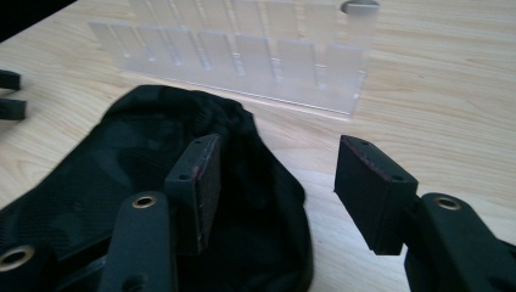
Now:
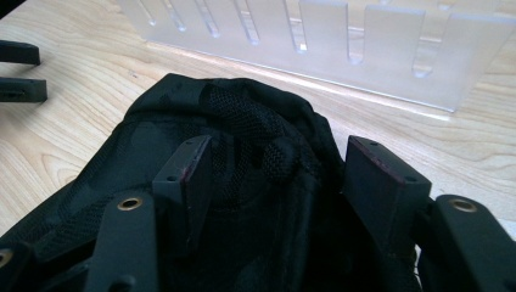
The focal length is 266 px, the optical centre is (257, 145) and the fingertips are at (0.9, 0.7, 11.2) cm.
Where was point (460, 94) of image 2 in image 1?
[353, 102]
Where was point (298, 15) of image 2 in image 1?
[237, 50]
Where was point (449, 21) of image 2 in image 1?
[328, 51]
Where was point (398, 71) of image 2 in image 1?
[309, 87]
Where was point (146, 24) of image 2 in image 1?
[122, 57]
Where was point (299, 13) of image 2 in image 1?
[238, 49]
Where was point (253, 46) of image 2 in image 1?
[207, 72]
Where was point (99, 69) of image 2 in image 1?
[77, 93]
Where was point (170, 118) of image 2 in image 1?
[137, 117]
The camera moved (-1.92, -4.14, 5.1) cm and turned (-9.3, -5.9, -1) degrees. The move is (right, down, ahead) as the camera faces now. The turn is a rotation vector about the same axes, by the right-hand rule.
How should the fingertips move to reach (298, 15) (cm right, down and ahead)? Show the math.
Same point in image 1: (237, 50)
Lens distortion: small
With the camera's turn undone = (237, 50) rotated by (9.3, 5.9, 1) degrees = (266, -2)
Parallax in x = 266 − 298 = -32 px
Pixels from centre = 266 − 257 = 9 px
Depth = (focal length × move right − pixels from centre × move ahead) ÷ parallax = (266 × (-1.92) − 9 × 5.1) ÷ (-32) = (-510.72 − 45.9) ÷ (-32) = -556.62 ÷ (-32) = 17.4 cm
Right of the camera = (x − centre x) × depth ÷ focal length = (298 − 257) × 17.4 ÷ 266 = 2.7 cm
Down from the camera = (y − centre y) × depth ÷ focal length = (15 − 145) × 17.4 ÷ 266 = -8.5 cm
Offset = (right, down, depth) − fingertips = (2.7, -8.5, 17.4) − (0.9, 0.7, 11.2) = (1.8, -9.2, 6.2) cm
Between the fingers? no
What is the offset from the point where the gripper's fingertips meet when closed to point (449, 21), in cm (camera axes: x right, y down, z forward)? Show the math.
Same point in image 1: (328, 51)
Lens distortion: small
With the camera's turn undone = (328, 51) rotated by (9.3, 5.9, 1) degrees = (367, -4)
Parallax in x = 367 − 449 = -82 px
Pixels from centre = 367 − 257 = 110 px
Depth = (focal length × move right − pixels from centre × move ahead) ÷ parallax = (266 × (-1.92) − 110 × 5.1) ÷ (-82) = (-510.72 − 561) ÷ (-82) = -1071.72 ÷ (-82) = 13.1 cm
Right of the camera ≈ 9.6 cm
Down from the camera ≈ -6.2 cm
Offset = (right, down, depth) − fingertips = (9.6, -6.2, 13.1) − (0.9, 0.7, 11.2) = (8.7, -6.9, 1.9) cm
Between the fingers? no
